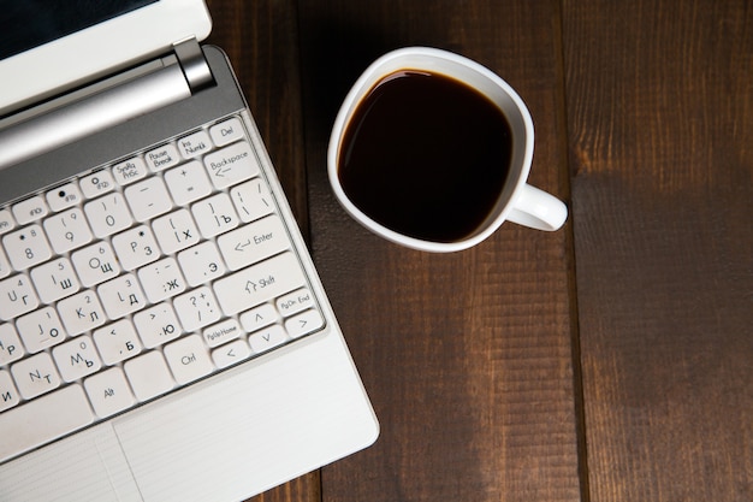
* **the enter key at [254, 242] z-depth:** 45.2 centimeters
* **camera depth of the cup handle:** 45.4 centimeters
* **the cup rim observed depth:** 45.7 centimeters
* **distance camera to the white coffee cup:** 45.3 centimeters
